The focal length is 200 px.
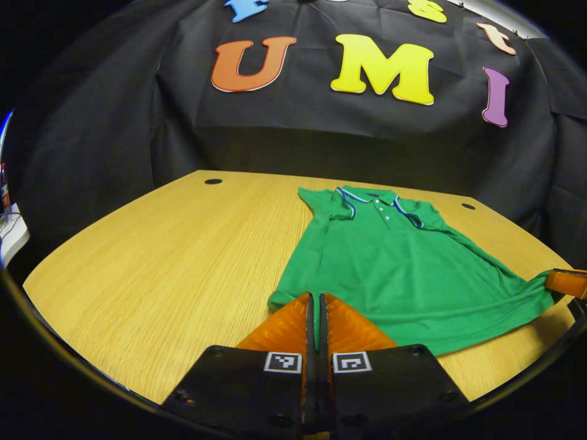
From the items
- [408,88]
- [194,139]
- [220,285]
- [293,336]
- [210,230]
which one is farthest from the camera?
[194,139]

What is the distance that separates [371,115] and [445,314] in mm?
596

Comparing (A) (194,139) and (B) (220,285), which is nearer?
(B) (220,285)

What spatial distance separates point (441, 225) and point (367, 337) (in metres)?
0.349

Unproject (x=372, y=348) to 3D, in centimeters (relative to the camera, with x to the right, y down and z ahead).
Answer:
(3.4, 6.6, 6.5)

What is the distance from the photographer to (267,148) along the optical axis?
1.885ft

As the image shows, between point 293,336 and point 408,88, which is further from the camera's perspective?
point 408,88

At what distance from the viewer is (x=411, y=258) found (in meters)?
0.231

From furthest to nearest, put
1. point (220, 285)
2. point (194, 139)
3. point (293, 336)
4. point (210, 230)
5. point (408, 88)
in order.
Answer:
point (194, 139), point (408, 88), point (210, 230), point (220, 285), point (293, 336)

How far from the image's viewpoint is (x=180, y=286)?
0.177 metres

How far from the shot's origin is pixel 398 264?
0.222 metres

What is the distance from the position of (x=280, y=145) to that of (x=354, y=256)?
46.9cm

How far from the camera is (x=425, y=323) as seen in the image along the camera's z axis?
5.22 inches

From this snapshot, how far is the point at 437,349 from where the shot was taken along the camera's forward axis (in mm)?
100

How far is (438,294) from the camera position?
6.47 inches

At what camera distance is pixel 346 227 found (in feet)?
1.018

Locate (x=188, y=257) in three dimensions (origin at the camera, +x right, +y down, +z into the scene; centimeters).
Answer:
(-13.6, 5.3, 22.2)

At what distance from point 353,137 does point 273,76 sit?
1.176 ft

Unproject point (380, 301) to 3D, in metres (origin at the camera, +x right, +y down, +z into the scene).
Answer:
(0.086, 0.095, 0.169)

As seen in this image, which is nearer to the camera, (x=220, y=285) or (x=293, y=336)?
(x=293, y=336)

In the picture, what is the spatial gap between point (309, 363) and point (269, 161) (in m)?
0.607

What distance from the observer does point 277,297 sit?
164mm

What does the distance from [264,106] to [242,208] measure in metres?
0.406
